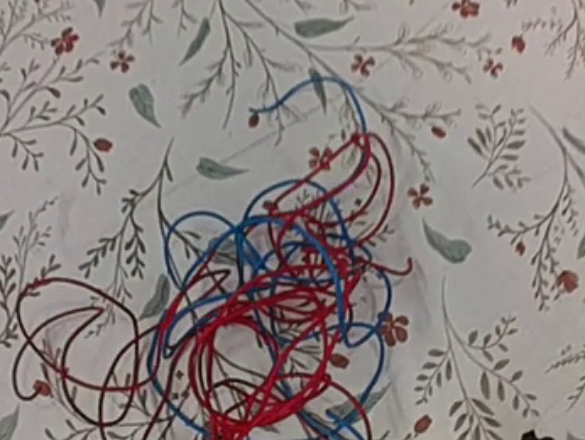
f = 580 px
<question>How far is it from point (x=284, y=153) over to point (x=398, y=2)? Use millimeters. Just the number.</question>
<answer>121</answer>
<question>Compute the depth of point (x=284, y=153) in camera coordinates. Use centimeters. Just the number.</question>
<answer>29.7</answer>
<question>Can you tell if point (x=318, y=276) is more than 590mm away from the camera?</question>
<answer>No.</answer>
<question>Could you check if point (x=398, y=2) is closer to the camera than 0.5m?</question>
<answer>Yes.</answer>
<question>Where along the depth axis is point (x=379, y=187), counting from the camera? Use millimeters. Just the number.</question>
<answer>288</answer>
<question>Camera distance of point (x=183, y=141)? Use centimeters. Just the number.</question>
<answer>30.2</answer>
